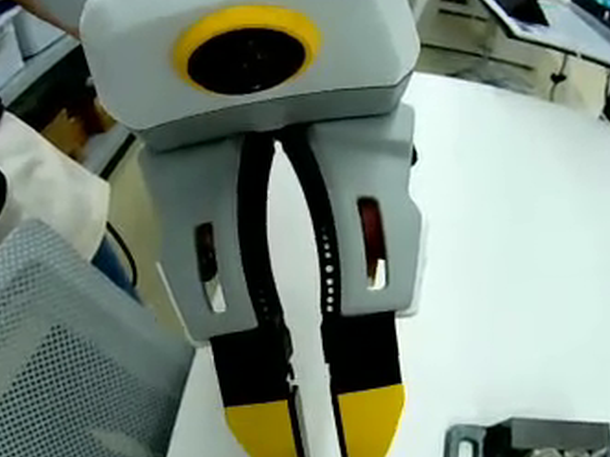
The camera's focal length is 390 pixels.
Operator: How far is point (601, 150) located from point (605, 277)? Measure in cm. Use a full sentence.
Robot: In the real scene, point (601, 150) and point (605, 277) are separated by 26.3 cm, point to point.
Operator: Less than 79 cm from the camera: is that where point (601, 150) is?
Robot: yes
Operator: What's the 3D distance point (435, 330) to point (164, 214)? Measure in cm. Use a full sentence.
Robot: The real-world distance between point (435, 330) and point (164, 214) is approximately 22.6 cm.
